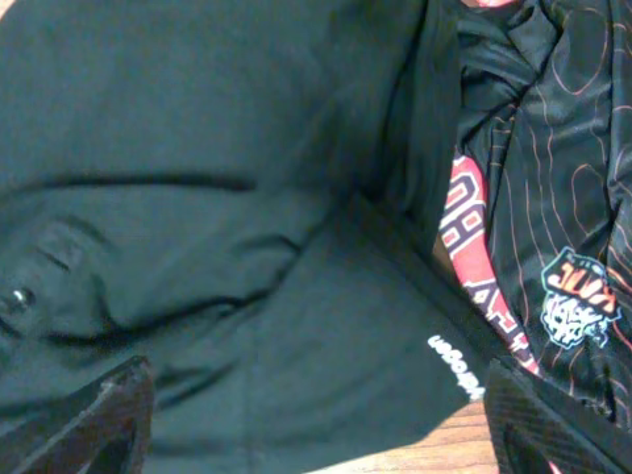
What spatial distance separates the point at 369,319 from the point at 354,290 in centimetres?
2.1

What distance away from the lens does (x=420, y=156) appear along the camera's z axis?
27.8 cm

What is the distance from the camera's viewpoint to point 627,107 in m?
0.263

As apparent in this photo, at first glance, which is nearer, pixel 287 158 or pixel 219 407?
pixel 219 407

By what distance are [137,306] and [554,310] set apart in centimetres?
26.0

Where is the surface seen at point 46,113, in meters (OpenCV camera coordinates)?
(-0.186, -0.085, 0.293)

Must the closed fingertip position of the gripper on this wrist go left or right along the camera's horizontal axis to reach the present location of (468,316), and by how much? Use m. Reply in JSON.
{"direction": "right", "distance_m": 0.096}

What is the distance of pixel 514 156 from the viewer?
260 millimetres

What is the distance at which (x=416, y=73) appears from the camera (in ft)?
0.950

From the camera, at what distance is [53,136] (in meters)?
0.290

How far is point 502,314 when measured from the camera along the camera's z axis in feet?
0.875

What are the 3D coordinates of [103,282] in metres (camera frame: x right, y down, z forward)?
(-0.137, 0.029, 0.275)

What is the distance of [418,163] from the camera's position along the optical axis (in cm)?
27.8

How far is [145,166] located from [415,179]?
18.0 cm

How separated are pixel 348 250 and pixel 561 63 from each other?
0.176m

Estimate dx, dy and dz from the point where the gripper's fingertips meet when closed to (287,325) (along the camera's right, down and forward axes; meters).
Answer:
(-0.018, 0.022, 0.178)

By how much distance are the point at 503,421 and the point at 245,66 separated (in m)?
0.284

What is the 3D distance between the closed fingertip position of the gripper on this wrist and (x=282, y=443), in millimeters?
191

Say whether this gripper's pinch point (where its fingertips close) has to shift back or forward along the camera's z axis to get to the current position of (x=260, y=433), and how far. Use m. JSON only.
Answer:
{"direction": "forward", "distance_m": 0.166}

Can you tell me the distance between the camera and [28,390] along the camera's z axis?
0.261 meters

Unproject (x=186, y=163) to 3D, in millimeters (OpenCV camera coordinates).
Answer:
(-88, -50, 290)

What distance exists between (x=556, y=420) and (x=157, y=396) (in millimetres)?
250

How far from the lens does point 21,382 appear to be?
262 mm
